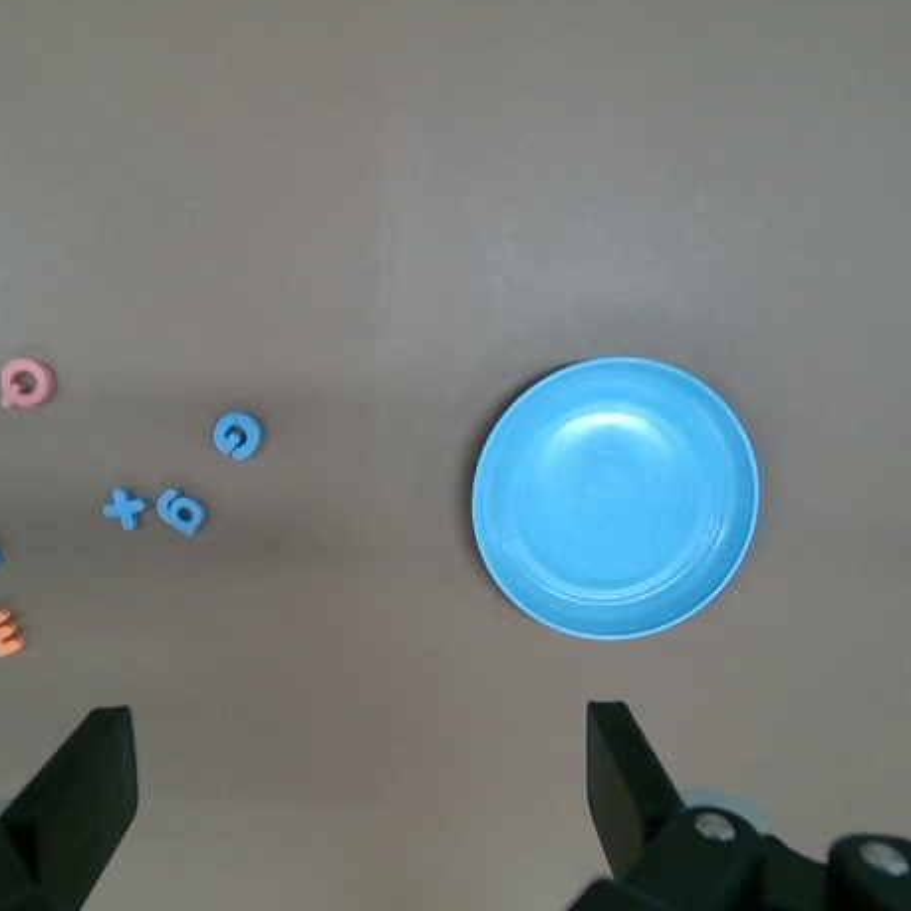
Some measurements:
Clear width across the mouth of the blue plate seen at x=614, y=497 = 0.187 m
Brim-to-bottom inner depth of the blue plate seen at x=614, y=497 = 0.020 m
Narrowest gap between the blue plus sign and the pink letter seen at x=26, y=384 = 0.079 m
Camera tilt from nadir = 9°
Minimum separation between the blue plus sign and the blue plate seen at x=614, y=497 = 0.231 m
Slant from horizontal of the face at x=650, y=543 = 1°
